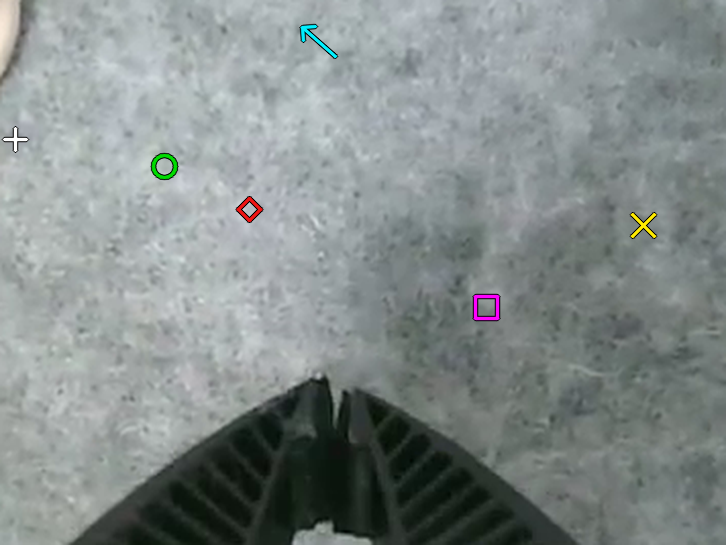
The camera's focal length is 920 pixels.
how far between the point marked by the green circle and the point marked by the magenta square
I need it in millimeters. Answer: Approximately 56 millimetres.
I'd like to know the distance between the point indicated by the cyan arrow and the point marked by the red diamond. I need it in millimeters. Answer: About 30 millimetres, straight-line.
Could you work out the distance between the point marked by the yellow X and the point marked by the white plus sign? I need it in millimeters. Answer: roughly 100 millimetres
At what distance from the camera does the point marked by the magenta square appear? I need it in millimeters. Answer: It's about 146 millimetres away.
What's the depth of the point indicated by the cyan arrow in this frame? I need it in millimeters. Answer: Depth: 147 millimetres.
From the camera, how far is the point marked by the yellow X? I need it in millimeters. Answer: Around 144 millimetres.
